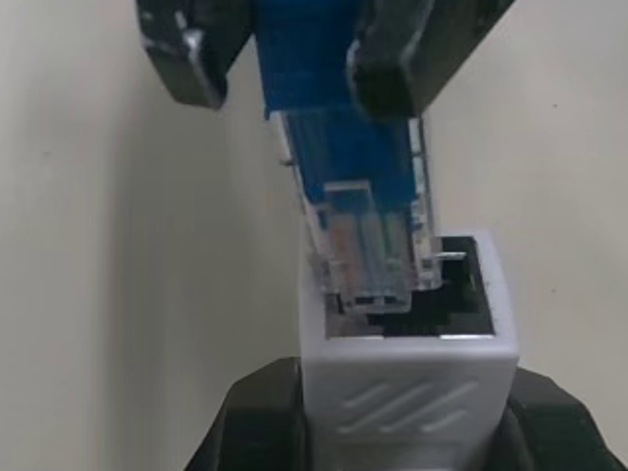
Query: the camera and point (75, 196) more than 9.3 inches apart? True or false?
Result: False.
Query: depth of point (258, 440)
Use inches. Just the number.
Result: 2.8
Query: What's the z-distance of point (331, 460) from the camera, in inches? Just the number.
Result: 3.2
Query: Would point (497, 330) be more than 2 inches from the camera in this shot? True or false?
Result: True.
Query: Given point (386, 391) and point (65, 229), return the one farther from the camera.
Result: point (65, 229)
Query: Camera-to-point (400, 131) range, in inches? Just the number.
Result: 2.6
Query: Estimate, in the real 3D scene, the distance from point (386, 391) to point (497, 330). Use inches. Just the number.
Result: 0.5
